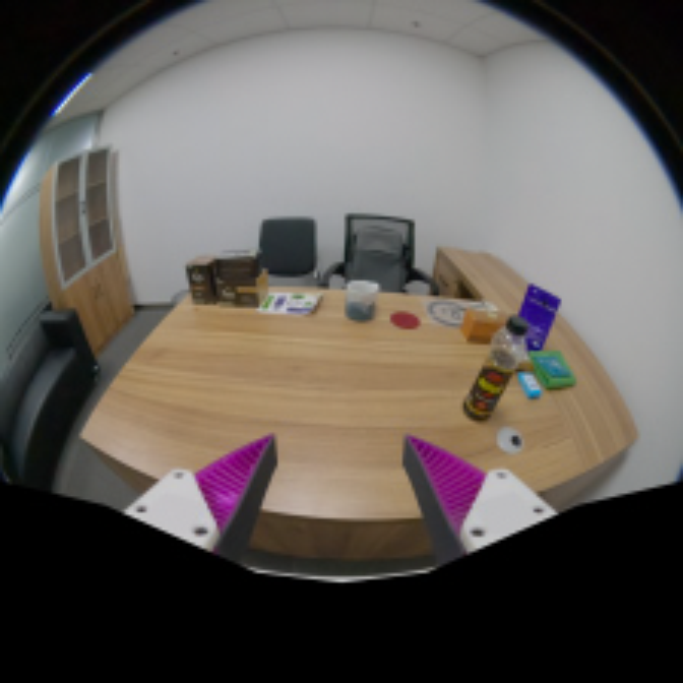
What is the direct line distance between the long wooden table at (291, 382) and the purple box at (541, 306)? Use cm. Answer in a sentence.
The Euclidean distance from the long wooden table at (291, 382) to the purple box at (541, 306) measures 73.0 centimetres.

How far apart, point to point, are the dark amber bottle at (495, 376) and the dark box at (218, 282)? Use cm. Answer in a sentence.
The straight-line distance between the dark amber bottle at (495, 376) and the dark box at (218, 282) is 78.7 centimetres.

Would you say the dark box at (218, 282) lies more than 41 centimetres from where the camera is?
Yes.

What distance is the dark amber bottle at (495, 376) from the camera at? Use cm. Answer in a sentence.
From the lens, the dark amber bottle at (495, 376) is about 41.4 centimetres away.

Nearer to camera: pixel (202, 282), or the long wooden table at (291, 382)? Answer in a sentence.
Of pixel (202, 282) and the long wooden table at (291, 382), the one in front from the camera's view is the long wooden table at (291, 382).

What's the distance from my viewpoint to the purple box at (541, 306)? Use cm. Answer in a sentence.
The distance from the camera to the purple box at (541, 306) is 62.4 centimetres.

